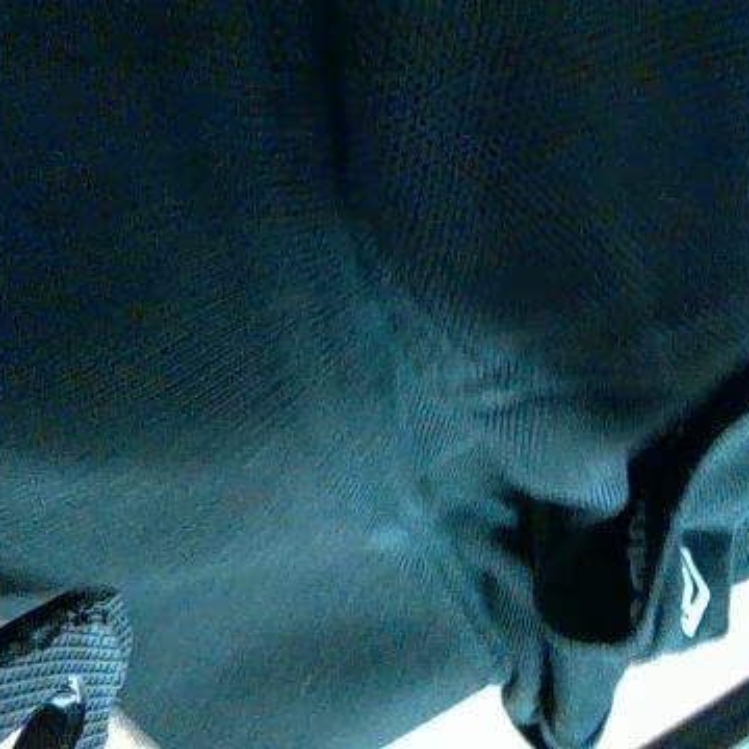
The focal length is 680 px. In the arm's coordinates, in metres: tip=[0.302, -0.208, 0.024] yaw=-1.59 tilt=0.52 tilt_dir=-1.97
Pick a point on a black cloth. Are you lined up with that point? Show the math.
Black cloth: at (388, 329)
Spot straight below the gripper: (363, 478)
Offset right in the picture: about 0.006 m
Offset up in the picture: about 0.027 m
Picture right, in the arm's axes = (cos(yaw), sin(yaw)) = (cos(-1.59), sin(-1.59)) = (-0.019, -1.000)
Picture up, in the arm's axes = (-sin(yaw), cos(yaw)) = (1.000, -0.019)
Move = offset right * picture right + offset up * picture up = 0.006 * (-0.019, -1.000) + 0.027 * (1.000, -0.019) = (0.027, -0.007) m
Goal = tip + move = (0.302, -0.208) + (0.027, -0.007) = (0.329, -0.215) m
Length of the move = sqrt(0.027^2 + (-0.007)^2) = 0.028 m
Lined up (within 0.02 m)? 0.028 >= 0.02, so no
